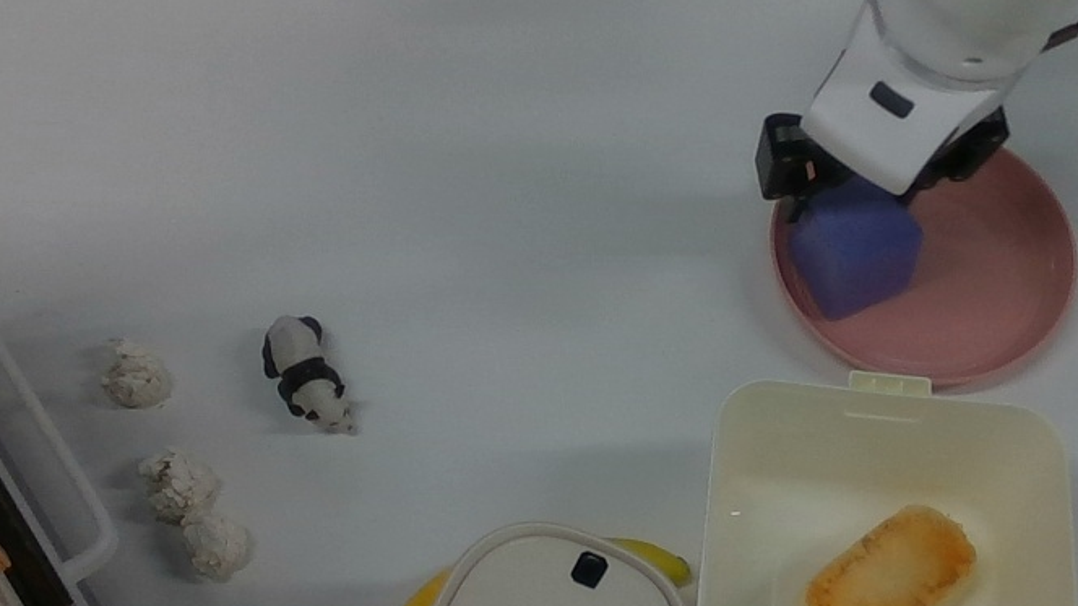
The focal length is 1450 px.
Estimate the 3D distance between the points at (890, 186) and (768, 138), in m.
0.133
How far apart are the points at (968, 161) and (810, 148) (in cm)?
9.4
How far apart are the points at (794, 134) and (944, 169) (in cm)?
11.6
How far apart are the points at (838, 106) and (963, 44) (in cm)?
6.6
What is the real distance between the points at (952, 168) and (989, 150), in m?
0.033
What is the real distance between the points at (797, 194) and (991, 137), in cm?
11.5
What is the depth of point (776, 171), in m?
0.832
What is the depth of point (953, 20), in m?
0.654
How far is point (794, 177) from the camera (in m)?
0.863
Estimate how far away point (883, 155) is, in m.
0.702
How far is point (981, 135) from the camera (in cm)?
83.5
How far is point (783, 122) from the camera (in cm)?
81.5
